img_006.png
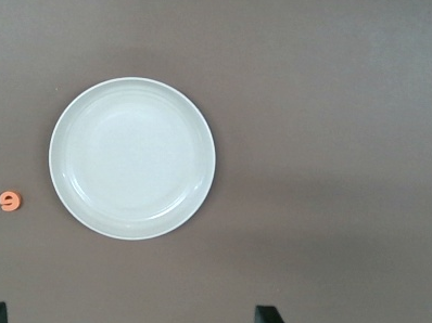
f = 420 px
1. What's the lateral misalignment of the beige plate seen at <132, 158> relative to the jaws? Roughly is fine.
2 cm left
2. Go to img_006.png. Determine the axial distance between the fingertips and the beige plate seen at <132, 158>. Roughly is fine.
36 cm
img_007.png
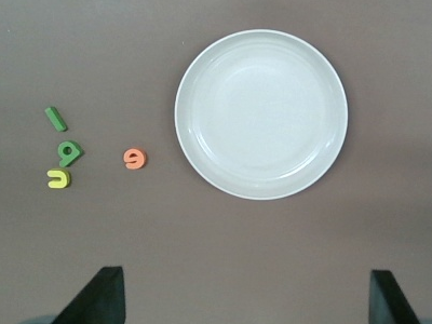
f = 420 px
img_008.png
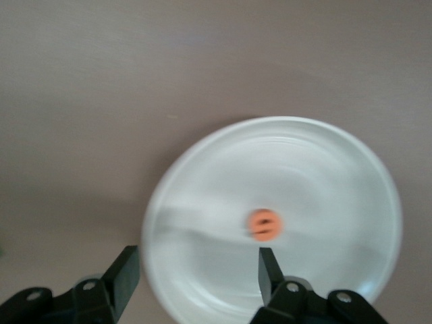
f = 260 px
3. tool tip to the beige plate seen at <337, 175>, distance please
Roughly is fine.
13 cm
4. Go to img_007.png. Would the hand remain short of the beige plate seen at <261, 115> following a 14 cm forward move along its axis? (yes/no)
Yes
